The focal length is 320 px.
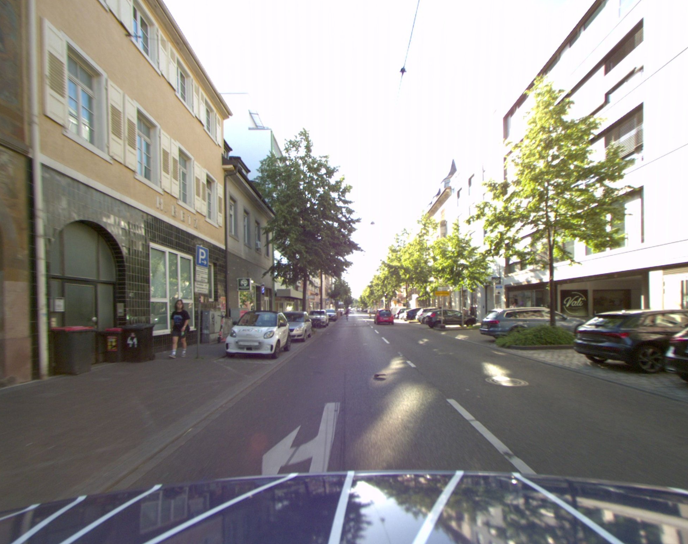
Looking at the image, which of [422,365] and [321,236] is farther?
[321,236]

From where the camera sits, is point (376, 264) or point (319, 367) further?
point (376, 264)

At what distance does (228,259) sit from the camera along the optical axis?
17.0 meters

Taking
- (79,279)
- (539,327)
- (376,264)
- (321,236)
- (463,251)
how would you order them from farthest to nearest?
(376,264) > (463,251) > (321,236) > (539,327) > (79,279)

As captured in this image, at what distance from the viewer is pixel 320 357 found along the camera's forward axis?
37.1 ft

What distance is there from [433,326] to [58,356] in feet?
75.4

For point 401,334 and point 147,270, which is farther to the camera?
point 401,334

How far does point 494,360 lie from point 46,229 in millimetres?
12185

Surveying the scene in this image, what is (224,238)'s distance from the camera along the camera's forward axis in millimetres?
16904

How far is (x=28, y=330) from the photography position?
647cm

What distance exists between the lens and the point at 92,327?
841cm

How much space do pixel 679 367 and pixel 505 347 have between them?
254 inches

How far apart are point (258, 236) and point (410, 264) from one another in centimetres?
1475

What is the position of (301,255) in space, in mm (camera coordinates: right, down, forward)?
(-2458, -861, 19062)

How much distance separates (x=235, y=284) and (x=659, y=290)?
19678 mm

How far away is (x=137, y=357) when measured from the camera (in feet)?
28.3

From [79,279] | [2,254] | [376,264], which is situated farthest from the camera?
[376,264]

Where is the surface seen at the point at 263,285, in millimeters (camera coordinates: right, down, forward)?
(-5730, 1033, 23085)

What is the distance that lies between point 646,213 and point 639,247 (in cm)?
158

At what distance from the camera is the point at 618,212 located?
10904mm

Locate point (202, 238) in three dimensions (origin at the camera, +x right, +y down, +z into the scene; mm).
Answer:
(-6074, -1378, 14252)

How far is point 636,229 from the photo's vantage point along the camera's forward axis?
14.5 m

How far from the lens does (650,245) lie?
13377 millimetres
